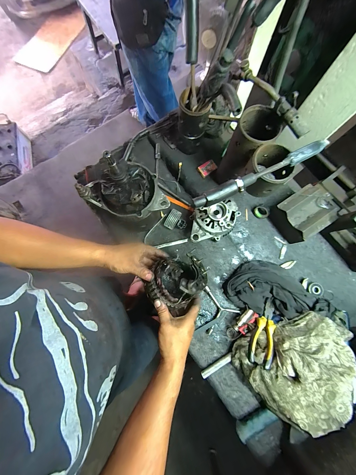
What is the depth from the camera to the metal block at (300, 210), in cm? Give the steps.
Opposite edges: (278, 231), (332, 196)
Real span across the view: about 18.6 cm
Span in the image = sqrt((332 - 278)^2 + (231 - 196)^2) = 64 px
Focal length: about 190 px
Distance from the camera = focal length * real span / span in the image = 190 * 18.6 / 64 = 55.2 cm
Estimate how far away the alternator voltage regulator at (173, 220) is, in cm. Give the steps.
Opposite edges: (163, 223), (186, 223)
Real span across the view: about 7.3 cm
Span in the image = 186 - 163 = 23 px
Distance from the camera = focal length * real span / span in the image = 190 * 7.3 / 23 = 60.3 cm
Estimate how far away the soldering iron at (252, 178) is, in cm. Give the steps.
Opposite edges: (194, 205), (328, 141)
Real span across the view: about 28.5 cm
Span in the image = sqrt((328 - 194)^2 + (205 - 141)^2) = 148 px
Distance from the camera = focal length * real span / span in the image = 190 * 28.5 / 148 = 36.6 cm
